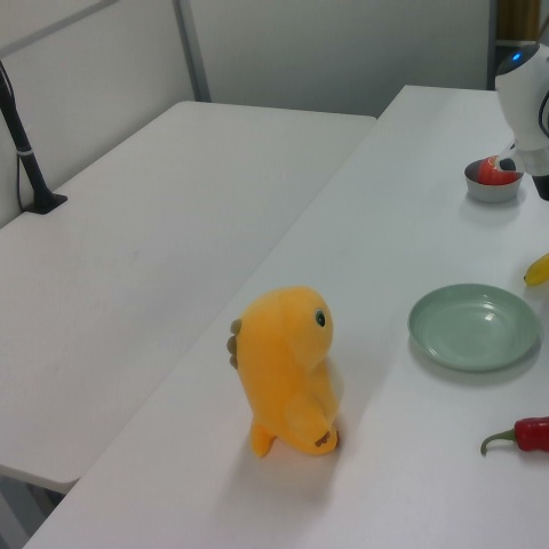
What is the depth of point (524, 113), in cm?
100.3
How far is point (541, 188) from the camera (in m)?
1.093
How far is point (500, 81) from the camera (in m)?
0.997
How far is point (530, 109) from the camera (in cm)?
99.6
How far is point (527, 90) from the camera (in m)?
0.982
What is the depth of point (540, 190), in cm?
110.1
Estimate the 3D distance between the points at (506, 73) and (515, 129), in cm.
8.8
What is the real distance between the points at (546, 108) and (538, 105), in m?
0.013
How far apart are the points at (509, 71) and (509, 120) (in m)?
0.077
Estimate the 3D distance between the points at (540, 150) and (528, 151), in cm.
1.8
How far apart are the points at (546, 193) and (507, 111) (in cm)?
15.4
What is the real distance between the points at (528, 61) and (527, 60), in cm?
0.3
